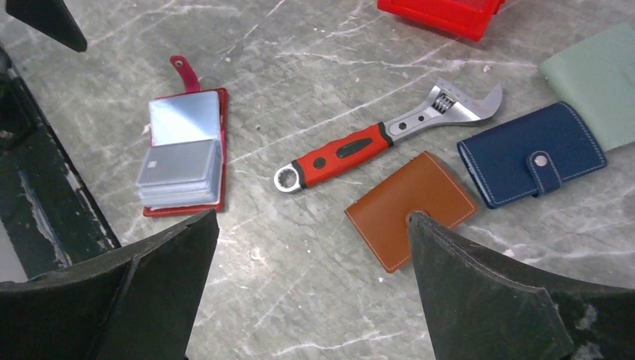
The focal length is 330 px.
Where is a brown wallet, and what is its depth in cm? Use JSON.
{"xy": [421, 189], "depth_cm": 31.4}
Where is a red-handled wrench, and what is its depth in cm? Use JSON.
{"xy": [448, 108], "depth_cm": 33.6}
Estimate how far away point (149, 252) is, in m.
0.094
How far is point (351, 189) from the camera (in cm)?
35.1
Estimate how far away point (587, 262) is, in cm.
28.9
